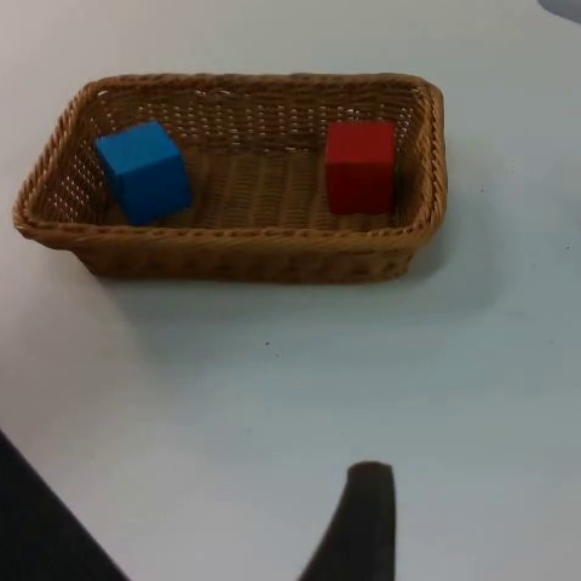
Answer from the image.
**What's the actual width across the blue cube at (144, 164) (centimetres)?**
~5.8 centimetres

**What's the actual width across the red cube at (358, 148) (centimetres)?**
~4.9 centimetres

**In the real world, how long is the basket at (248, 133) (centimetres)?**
~29.3 centimetres

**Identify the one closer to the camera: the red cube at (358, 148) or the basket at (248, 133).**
The red cube

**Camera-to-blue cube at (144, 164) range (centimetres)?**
~53.6 centimetres

